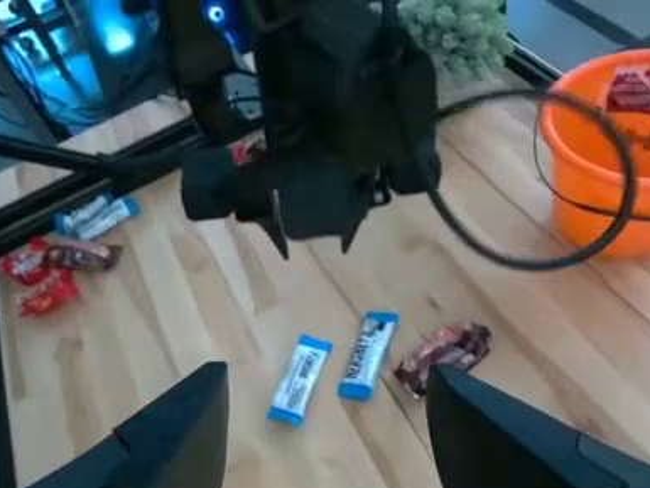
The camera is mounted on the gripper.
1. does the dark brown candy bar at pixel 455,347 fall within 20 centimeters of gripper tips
Nope
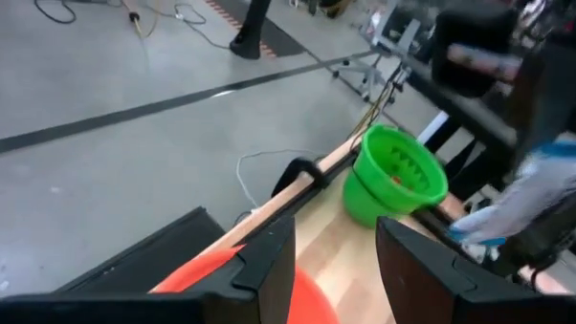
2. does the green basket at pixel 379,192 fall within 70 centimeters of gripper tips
Yep
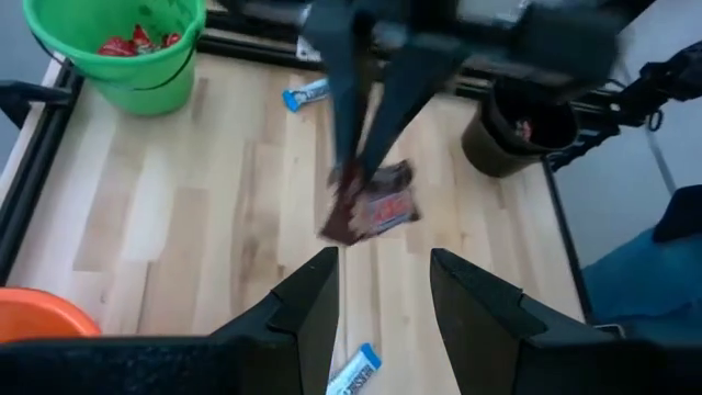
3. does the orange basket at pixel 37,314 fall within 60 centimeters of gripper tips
Yep
